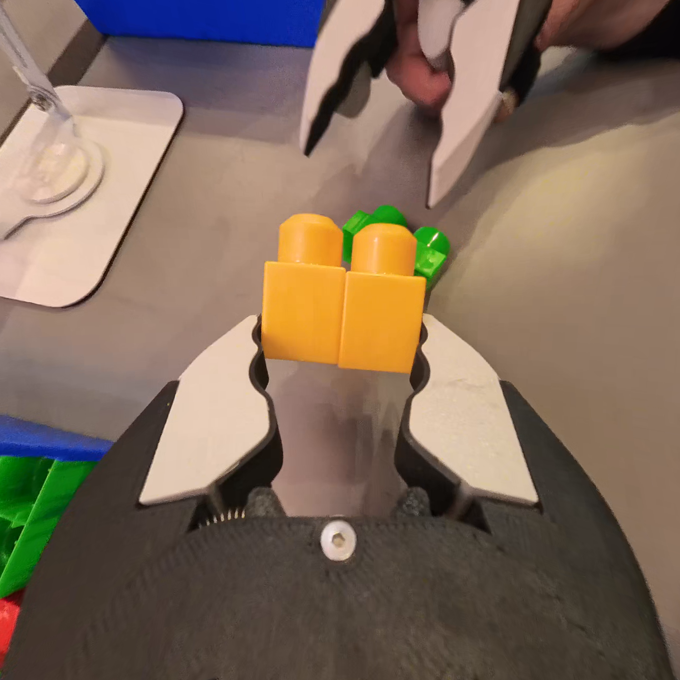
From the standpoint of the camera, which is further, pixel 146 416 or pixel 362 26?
pixel 362 26

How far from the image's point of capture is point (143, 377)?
0.197 meters

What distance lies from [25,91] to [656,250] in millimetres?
588

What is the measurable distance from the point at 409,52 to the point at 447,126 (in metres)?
0.090

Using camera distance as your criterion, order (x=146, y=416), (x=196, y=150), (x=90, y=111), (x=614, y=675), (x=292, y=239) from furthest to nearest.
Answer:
(x=90, y=111) → (x=196, y=150) → (x=292, y=239) → (x=146, y=416) → (x=614, y=675)

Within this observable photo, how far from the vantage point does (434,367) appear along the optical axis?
9.3 cm

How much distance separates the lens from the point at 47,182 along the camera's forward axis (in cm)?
24.4

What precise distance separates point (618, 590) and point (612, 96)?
0.341 meters

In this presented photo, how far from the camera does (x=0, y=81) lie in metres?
0.314

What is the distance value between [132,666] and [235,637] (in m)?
0.013

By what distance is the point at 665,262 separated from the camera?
0.185 meters

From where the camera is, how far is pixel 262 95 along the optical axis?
26.8cm

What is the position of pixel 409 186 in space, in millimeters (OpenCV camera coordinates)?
(54, -119, 222)

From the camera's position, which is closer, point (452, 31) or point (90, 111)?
point (452, 31)

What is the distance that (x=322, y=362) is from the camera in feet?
0.379

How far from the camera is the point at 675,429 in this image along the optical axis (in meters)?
0.157

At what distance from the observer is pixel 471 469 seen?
2.52 inches

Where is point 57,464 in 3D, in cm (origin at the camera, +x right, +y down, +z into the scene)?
(-14.2, 6.3, 14.4)

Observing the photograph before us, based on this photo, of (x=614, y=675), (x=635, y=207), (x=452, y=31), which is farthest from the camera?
(x=635, y=207)

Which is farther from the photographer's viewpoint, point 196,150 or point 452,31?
point 196,150

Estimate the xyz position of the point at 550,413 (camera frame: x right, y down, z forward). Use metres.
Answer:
(0.122, 0.043, 0.166)

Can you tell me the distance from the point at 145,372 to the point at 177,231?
0.374 ft

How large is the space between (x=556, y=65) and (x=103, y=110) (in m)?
0.410
